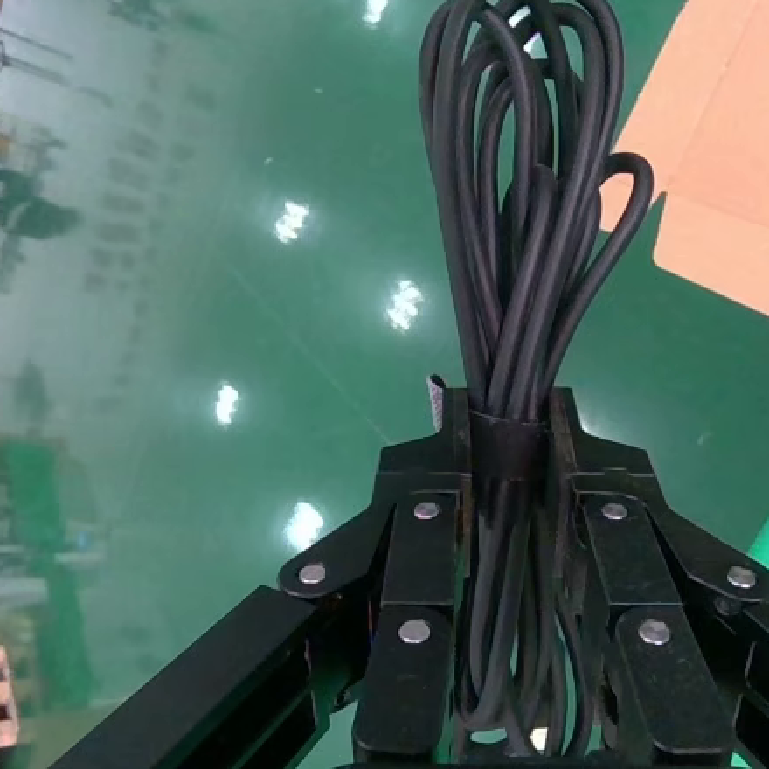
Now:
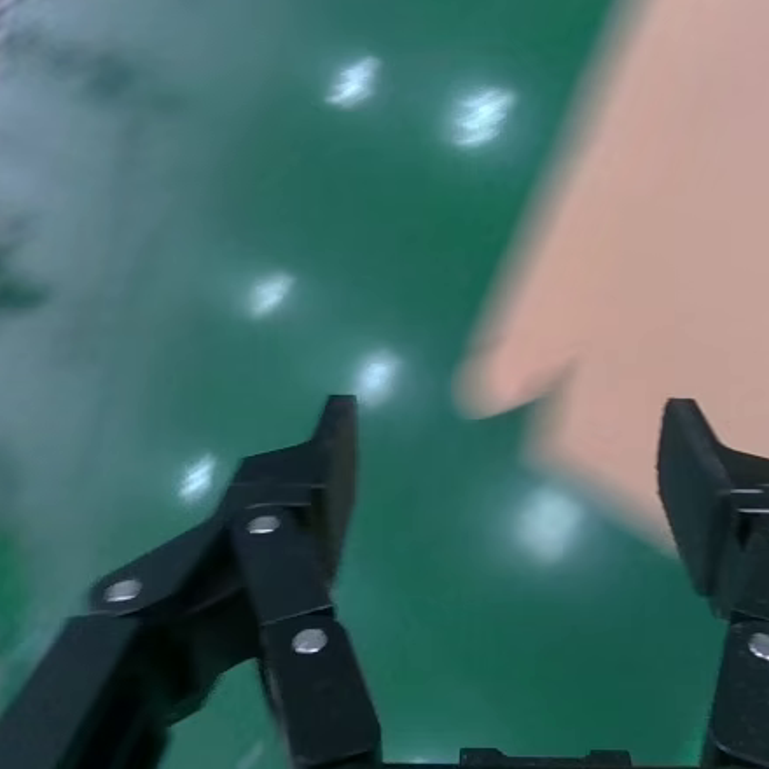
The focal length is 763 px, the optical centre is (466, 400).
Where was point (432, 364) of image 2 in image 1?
hidden
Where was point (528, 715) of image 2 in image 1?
hidden
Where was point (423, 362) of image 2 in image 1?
hidden
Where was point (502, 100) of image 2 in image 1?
out of view
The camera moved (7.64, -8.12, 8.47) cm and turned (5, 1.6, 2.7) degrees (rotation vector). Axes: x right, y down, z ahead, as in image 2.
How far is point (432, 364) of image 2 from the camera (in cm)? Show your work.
In image 1: hidden, so can't triangulate
Depth ≈ 52.8 cm
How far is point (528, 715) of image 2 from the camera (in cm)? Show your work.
In image 1: hidden, so can't triangulate
Depth ≈ 44.1 cm
